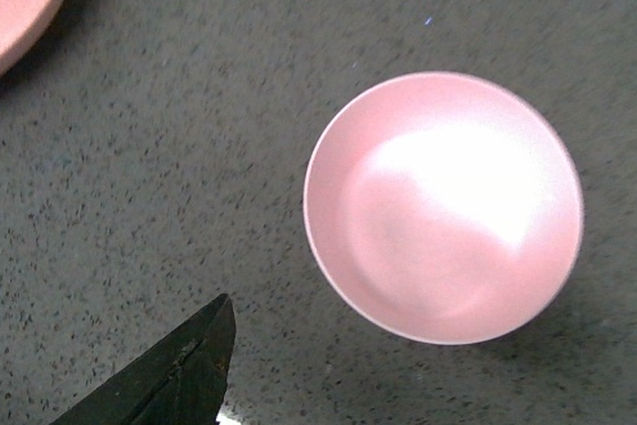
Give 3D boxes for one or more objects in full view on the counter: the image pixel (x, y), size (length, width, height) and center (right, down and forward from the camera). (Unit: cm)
pink bowl: [443, 207]; [11.8, 11.7, 4.1]; [5.6, 0.0, 23.5] cm

